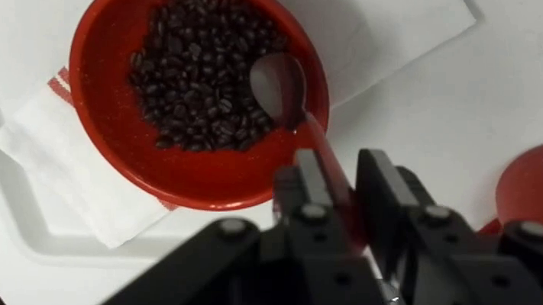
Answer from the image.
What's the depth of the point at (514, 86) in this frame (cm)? 34.7 centimetres from the camera.
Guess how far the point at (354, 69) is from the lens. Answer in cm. It's roughly 35.3 centimetres from the lens.
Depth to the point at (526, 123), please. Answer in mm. Depth: 358 millimetres.
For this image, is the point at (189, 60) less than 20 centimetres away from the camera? no
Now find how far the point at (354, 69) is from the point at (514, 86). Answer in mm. approx 95 millimetres
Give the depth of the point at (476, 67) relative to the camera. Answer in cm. Looks like 34.5 centimetres.
